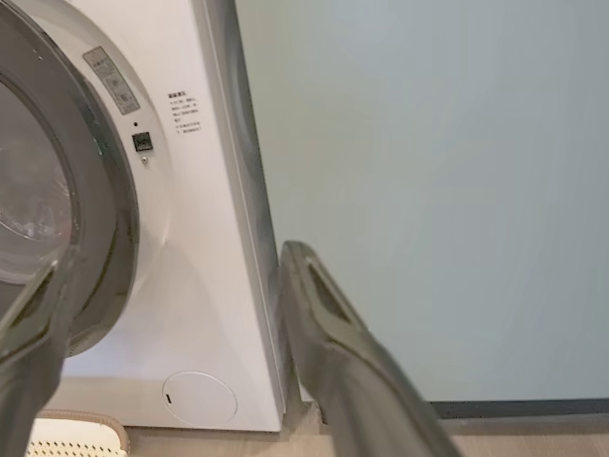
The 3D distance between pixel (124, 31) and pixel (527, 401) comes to 68 cm.
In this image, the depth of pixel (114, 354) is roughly 69 cm.
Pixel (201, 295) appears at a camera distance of 63 cm.
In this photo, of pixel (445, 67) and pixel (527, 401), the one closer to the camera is pixel (445, 67).
